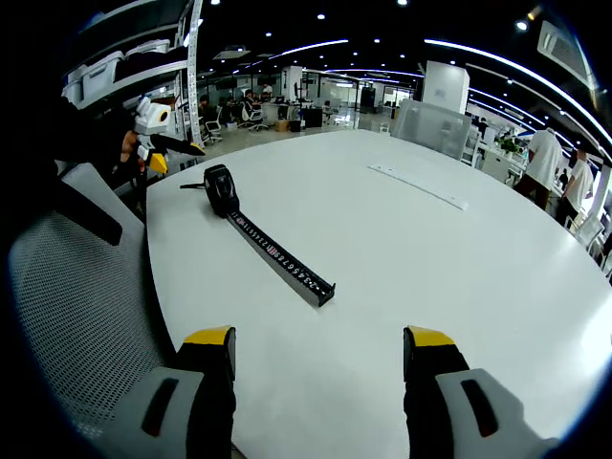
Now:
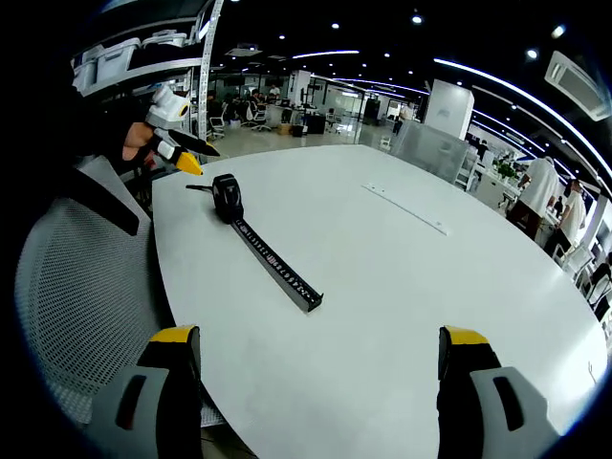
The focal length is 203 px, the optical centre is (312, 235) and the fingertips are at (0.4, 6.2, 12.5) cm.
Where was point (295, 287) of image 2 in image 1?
[301, 279]
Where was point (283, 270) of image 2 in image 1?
[286, 260]
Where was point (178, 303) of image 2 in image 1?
[170, 308]
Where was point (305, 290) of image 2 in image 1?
[313, 281]
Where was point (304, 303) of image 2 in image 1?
[313, 296]
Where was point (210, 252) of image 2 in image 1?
[207, 250]
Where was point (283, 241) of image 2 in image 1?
[283, 231]
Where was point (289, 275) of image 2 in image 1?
[293, 266]
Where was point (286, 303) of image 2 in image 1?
[292, 297]
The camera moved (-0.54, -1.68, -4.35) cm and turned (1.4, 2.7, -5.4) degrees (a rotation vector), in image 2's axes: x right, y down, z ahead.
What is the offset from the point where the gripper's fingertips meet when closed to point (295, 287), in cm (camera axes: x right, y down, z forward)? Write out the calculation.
In image 1: (301, 279)
Lens distortion: small
With the camera's turn undone = (301, 279) rotated by (-1.4, -2.7, 5.4) degrees = (287, 283)
Disparity in x = 287 - 295 = -8 px, too small to triangulate
Estimated depth ~ 27.2 cm
Right of the camera ~ -2.5 cm
Down from the camera ~ 7.2 cm
Offset = (right, down, depth) - fingertips = (-2.5, 7.2, 27.2) - (0.4, 6.2, 12.5) = (-2.9, 1.0, 14.7) cm
If I closed now, would that point be between the fingertips? no
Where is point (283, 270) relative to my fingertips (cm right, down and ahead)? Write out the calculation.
In image 1: (286, 260)
Lens distortion: small
With the camera's turn undone = (286, 260) rotated by (-1.4, -2.7, 5.4) degrees = (274, 262)
Disparity in x = 274 - 283 = -9 px, too small to triangulate
Estimated depth ~ 29.5 cm
Right of the camera = (x - centre x) * depth / focal length = (283 - 312) * 29.5 / 203 = -4.2 cm
Down from the camera = (y - centre y) * depth / focal length = (270 - 235) * 29.5 / 203 = 5.1 cm
Offset = (right, down, depth) - fingertips = (-4.2, 5.1, 29.5) - (0.4, 6.2, 12.5) = (-4.6, -1.1, 17.0) cm
If I closed now, would that point be between the fingertips? no
